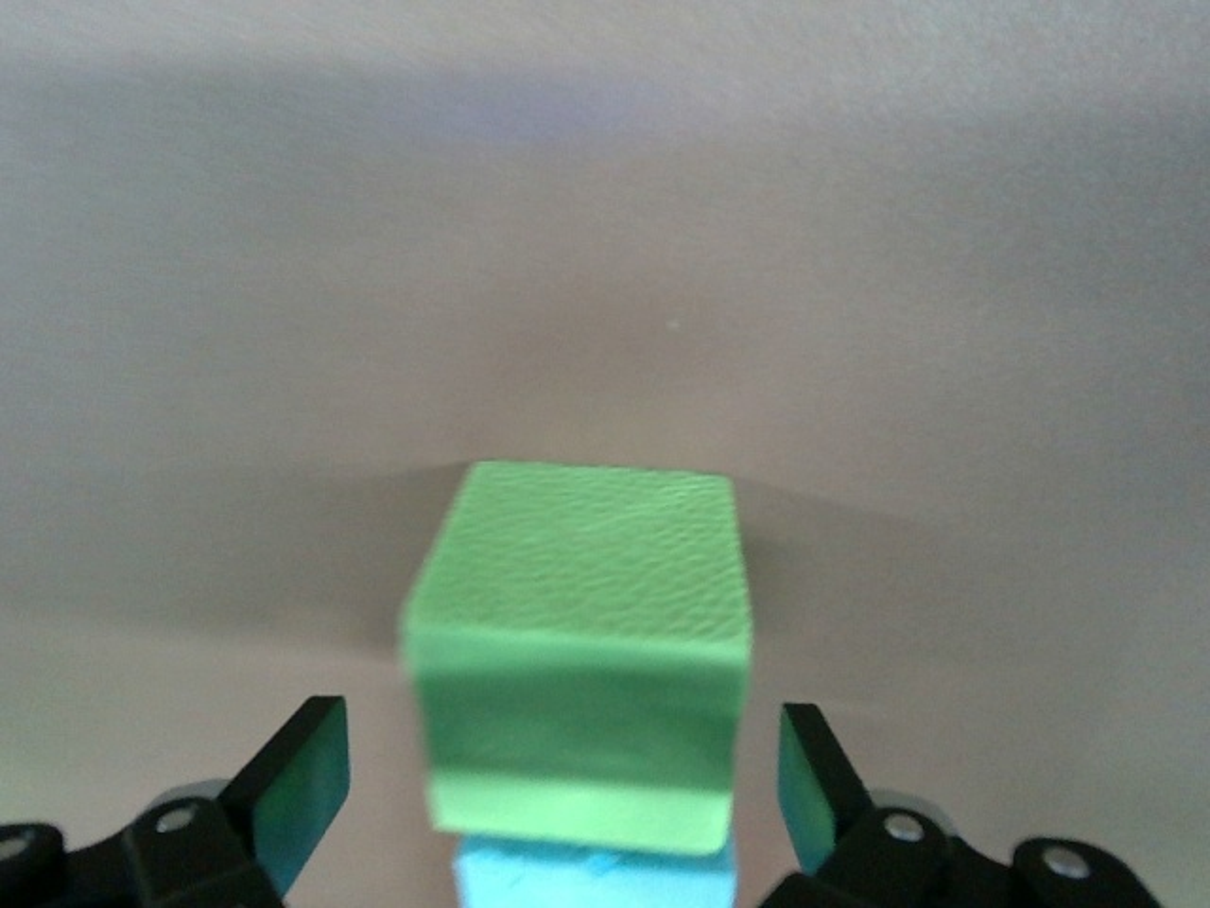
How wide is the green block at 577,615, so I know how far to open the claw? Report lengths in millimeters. Approx. 57 mm
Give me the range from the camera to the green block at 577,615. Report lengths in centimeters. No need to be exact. Approx. 12 cm
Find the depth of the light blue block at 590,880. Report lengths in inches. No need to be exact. Approx. 6 in
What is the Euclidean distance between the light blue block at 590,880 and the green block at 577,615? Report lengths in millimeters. Approx. 69 mm
